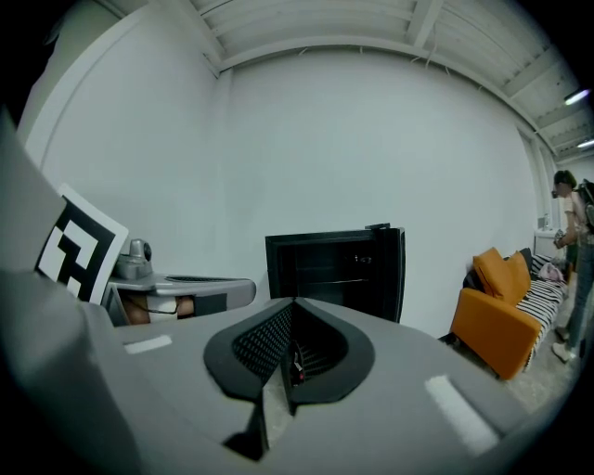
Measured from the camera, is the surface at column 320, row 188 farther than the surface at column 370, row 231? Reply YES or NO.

YES

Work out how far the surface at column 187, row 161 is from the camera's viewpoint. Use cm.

76.4 cm

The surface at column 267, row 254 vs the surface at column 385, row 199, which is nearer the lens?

the surface at column 267, row 254

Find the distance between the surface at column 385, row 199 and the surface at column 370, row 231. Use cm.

47.9 cm

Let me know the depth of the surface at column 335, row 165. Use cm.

76.9 cm

